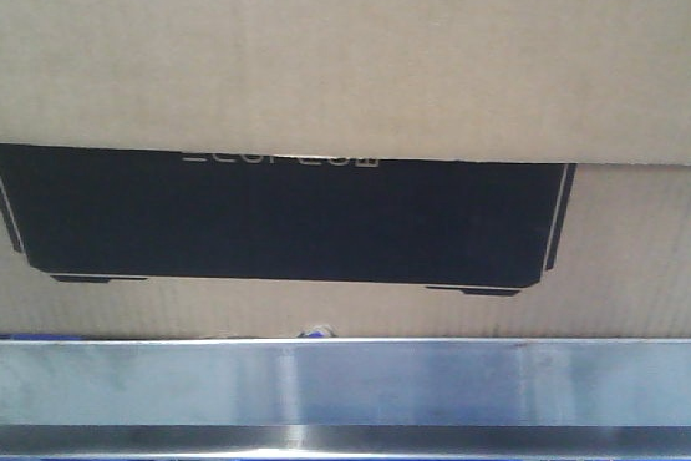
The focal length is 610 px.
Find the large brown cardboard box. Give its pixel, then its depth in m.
(570, 125), 0.240 m
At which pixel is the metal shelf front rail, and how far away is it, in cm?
(235, 393), 33.0 cm
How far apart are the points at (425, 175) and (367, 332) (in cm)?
9.6
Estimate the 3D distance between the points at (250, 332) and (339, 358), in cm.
4.7
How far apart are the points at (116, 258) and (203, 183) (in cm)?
6.2
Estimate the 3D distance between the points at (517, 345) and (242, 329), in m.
0.14
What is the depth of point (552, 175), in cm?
26.5
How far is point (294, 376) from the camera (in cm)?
32.5
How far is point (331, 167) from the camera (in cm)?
26.5
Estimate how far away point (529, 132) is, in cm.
24.1
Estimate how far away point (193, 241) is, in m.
0.28
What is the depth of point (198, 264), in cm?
29.1
